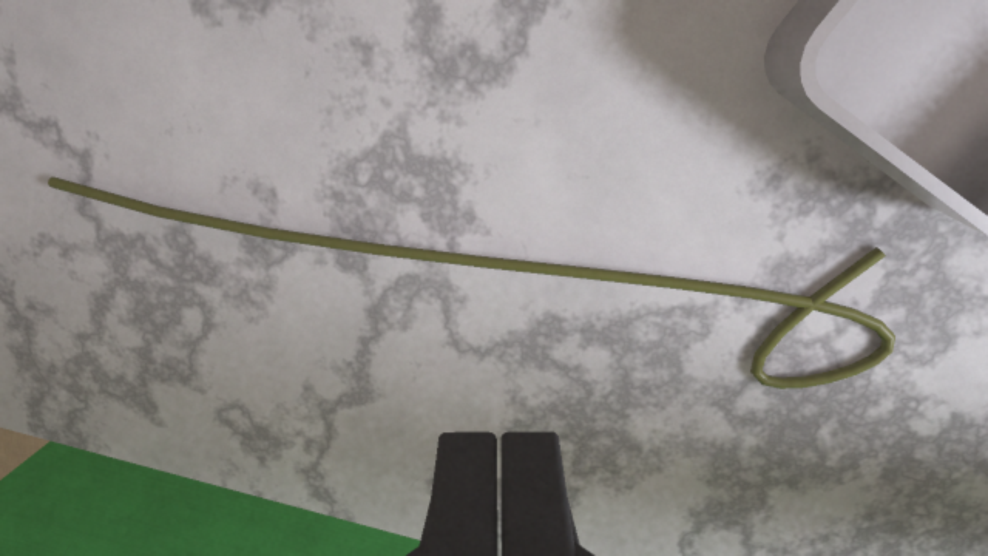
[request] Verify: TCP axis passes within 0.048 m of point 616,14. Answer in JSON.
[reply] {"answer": false}
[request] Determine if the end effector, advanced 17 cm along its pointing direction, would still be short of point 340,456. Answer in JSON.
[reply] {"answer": true}
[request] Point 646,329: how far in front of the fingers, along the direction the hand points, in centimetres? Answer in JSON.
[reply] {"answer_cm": 23.1}
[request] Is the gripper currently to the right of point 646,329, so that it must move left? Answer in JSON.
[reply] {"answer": false}
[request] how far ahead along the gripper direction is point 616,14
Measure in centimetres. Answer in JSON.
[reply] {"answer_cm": 24.0}
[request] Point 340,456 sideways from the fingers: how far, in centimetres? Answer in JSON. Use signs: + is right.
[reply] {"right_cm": -10.5}
